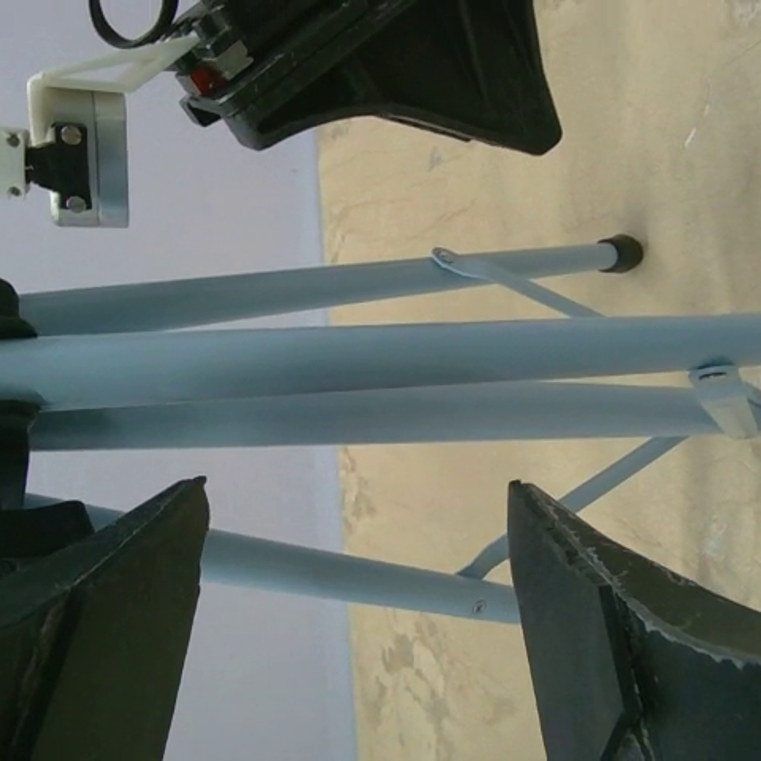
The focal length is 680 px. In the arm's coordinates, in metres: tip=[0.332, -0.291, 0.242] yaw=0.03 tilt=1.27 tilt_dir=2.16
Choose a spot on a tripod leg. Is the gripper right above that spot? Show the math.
Tripod leg: pixel (173, 305)
Going straight down, the gripper lands at: (356, 498)
Gap right in the image ≈ -0.045 m
Gap up in the image ≈ 0.047 m
Image right, in the arm's axes = (cos(yaw), sin(yaw)) = (cos(0.03), sin(0.03)) = (1.000, 0.030)
Image up, in the arm's axes = (-sin(yaw), cos(yaw)) = (-0.030, 1.000)
Move = gap right × image right + gap up × image up = -0.045 × (1.000, 0.030) + 0.047 × (-0.030, 1.000) = (-0.046, 0.046) m
New position = tip + move = (0.332, -0.291) + (-0.046, 0.046) = (0.286, -0.245) m
Distance to move = √((-0.046)² + 0.046²) = 0.065 m
Lined up (within 0.02 m)? 0.065 ≥ 0.02, so no
